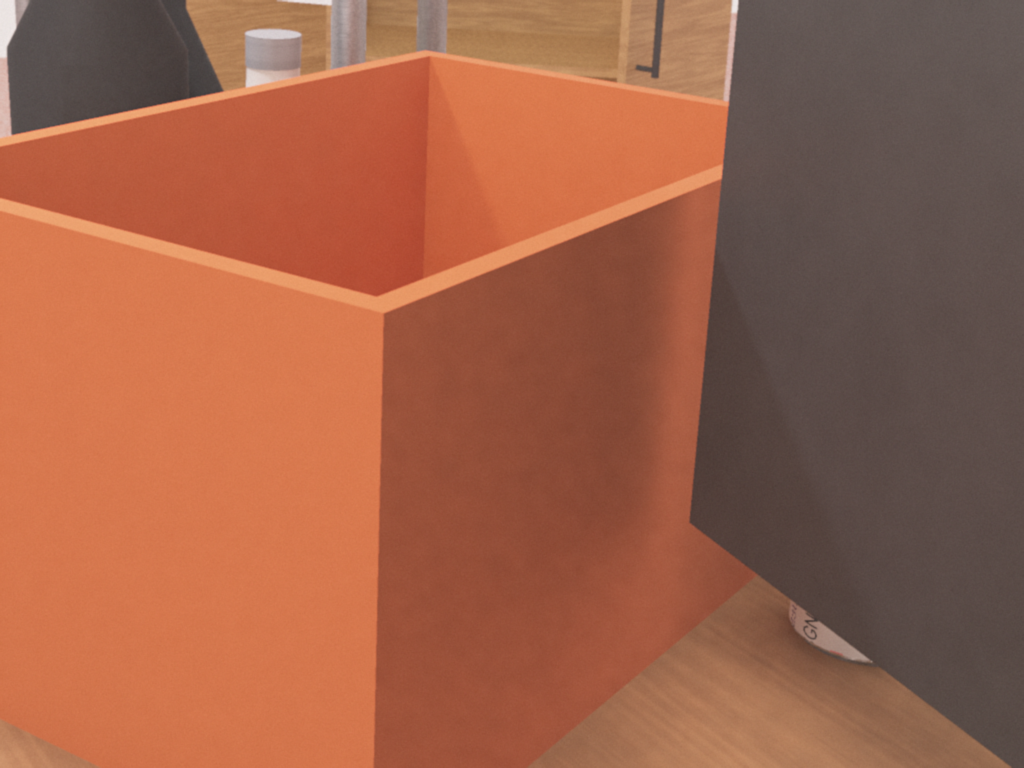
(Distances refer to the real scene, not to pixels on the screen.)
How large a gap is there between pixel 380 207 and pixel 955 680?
0.466 m

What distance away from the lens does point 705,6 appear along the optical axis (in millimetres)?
2530

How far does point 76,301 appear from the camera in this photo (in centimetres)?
60.9

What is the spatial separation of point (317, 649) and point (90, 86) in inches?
13.81

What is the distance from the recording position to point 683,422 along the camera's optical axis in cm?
74.1

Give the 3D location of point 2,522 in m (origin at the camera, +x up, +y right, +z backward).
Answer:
(-0.054, -0.199, -0.668)

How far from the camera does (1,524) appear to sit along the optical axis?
669 millimetres

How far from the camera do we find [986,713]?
571mm

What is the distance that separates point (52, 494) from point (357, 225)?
0.321 m

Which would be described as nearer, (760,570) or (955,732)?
(760,570)

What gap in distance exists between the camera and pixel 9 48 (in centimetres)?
83.4

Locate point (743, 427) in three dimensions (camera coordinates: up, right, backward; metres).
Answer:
(-0.017, 0.092, -0.681)

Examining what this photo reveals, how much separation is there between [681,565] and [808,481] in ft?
0.466

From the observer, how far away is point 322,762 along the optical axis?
60.4cm

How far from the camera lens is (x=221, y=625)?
614mm

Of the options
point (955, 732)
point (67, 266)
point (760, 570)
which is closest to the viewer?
point (67, 266)

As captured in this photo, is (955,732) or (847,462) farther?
(955,732)

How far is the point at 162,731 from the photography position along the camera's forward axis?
0.649 m

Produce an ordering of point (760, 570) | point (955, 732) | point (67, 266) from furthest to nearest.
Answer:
point (955, 732) > point (760, 570) > point (67, 266)

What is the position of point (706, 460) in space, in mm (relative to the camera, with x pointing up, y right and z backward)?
(-32, 81, -709)

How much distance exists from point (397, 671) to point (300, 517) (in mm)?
64

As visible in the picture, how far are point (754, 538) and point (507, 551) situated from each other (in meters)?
0.110
